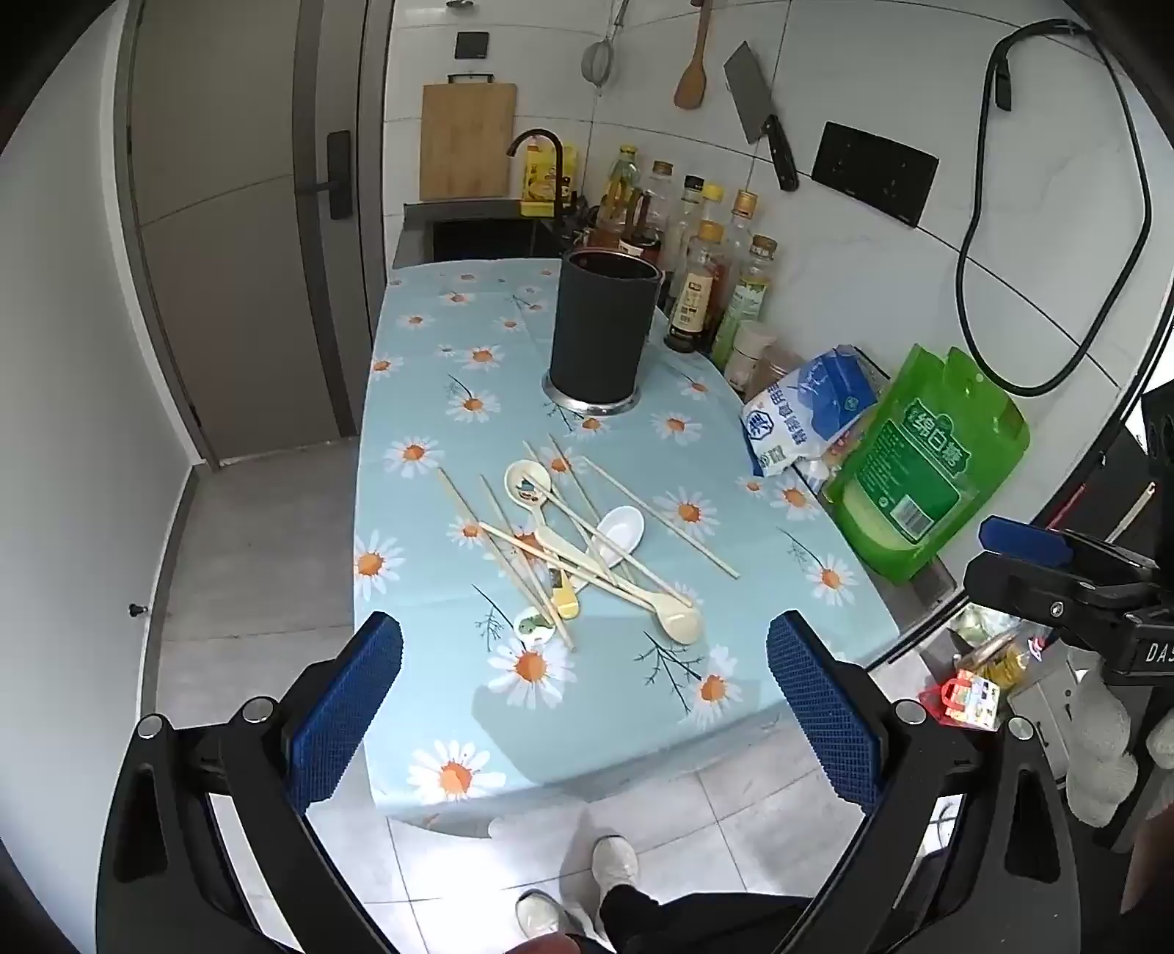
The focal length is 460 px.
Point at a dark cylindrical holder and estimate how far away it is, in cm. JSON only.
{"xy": [609, 289], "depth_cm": 40.7}
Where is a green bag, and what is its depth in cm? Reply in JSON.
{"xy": [947, 435], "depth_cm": 32.3}
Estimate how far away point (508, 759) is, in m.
0.256
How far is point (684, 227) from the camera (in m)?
0.636
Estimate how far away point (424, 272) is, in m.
0.761
